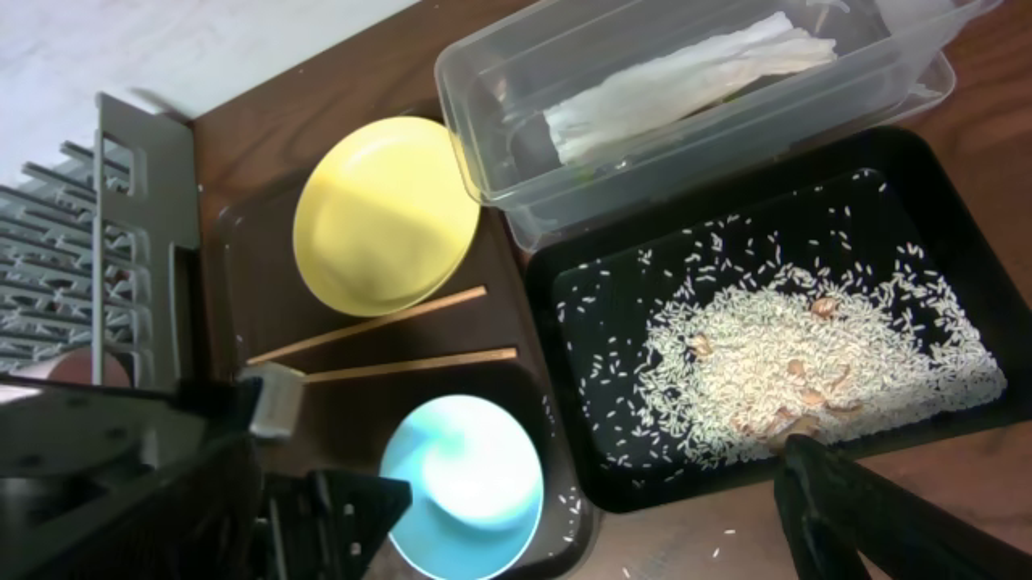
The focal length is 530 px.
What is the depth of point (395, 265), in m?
0.463
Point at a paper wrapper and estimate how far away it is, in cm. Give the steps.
Position in the image: (694, 89)
Edges: (552, 137), (807, 32)
Size in pixels = sqrt((807 - 552)^2 + (137 - 32)^2) = 276 px
Physical size ≈ 20.1 cm
Distance = focal length * physical size / size in pixels = 530 * 20.1 / 276 = 38.6 cm
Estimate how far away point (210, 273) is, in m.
0.529
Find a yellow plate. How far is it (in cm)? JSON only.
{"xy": [387, 216], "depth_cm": 47.8}
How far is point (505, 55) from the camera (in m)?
0.385
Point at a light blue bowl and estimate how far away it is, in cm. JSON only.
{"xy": [468, 482], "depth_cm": 38.8}
